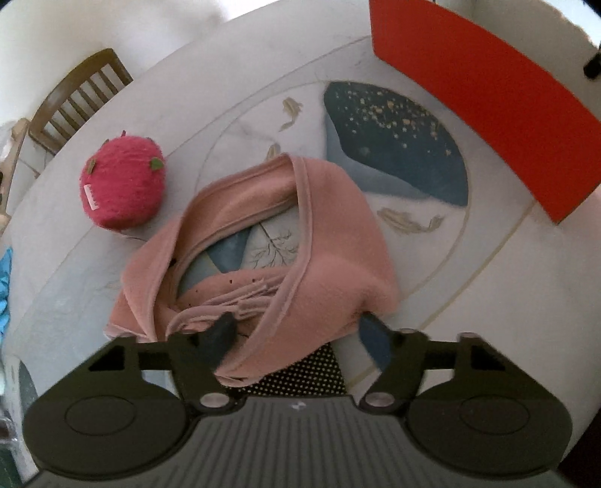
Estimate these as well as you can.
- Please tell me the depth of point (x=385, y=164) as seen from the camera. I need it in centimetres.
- About 22.1 centimetres.
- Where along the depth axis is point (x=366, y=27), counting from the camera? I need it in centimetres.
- About 31.2 centimetres.
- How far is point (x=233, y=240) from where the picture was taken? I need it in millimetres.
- About 226 millimetres.
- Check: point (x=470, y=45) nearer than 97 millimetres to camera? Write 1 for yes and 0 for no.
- 0
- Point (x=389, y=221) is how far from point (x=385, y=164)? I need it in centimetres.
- About 5.4 centimetres.
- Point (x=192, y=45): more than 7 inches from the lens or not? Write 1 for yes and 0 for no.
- 1
